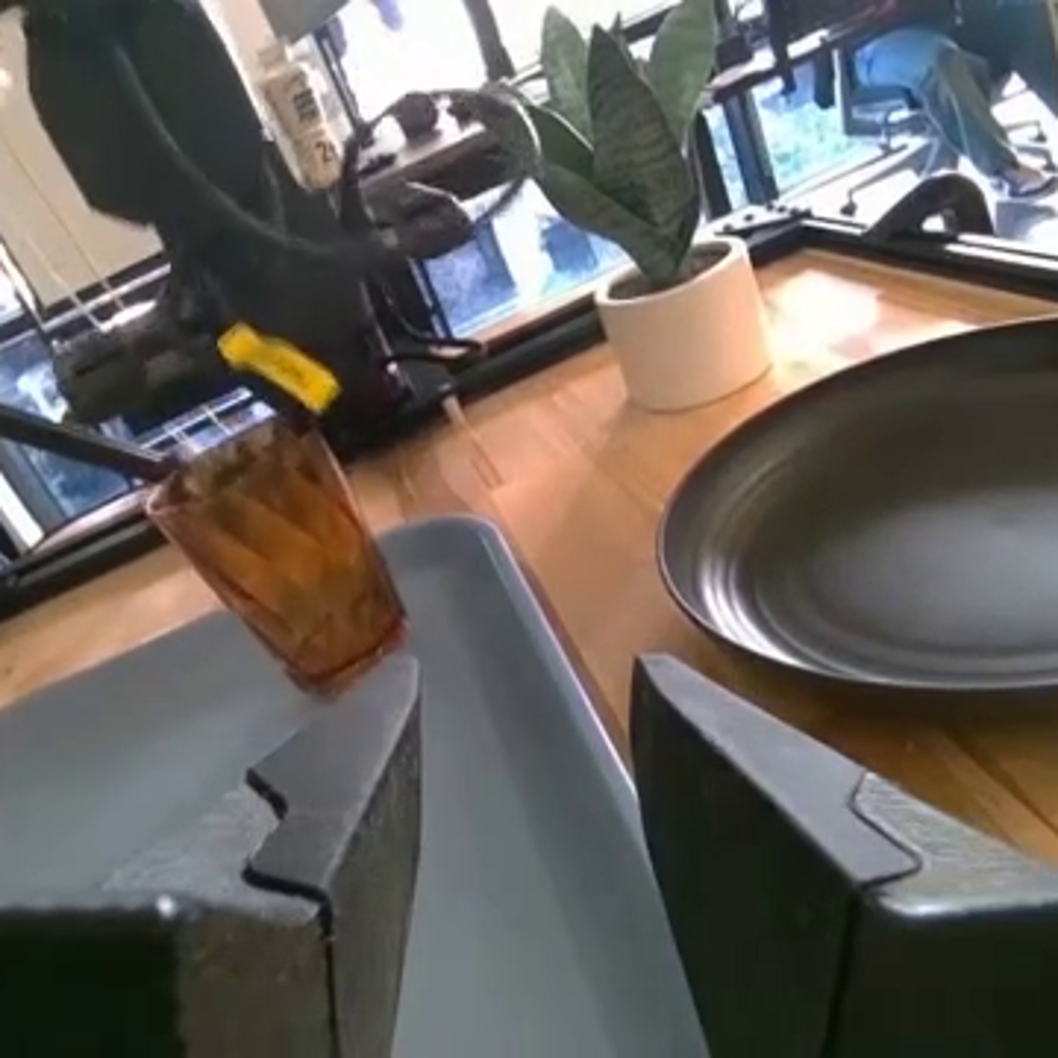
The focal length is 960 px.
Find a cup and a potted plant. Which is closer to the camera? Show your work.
Cup: at (257, 509), depth: about 41.8 cm
Potted plant: at (601, 142), depth: about 53.0 cm
Compare the depths: 41.8 < 53.0
Closer to the camera: cup
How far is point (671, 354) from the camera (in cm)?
57.6
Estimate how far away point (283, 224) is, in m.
0.354
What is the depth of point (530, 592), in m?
0.440
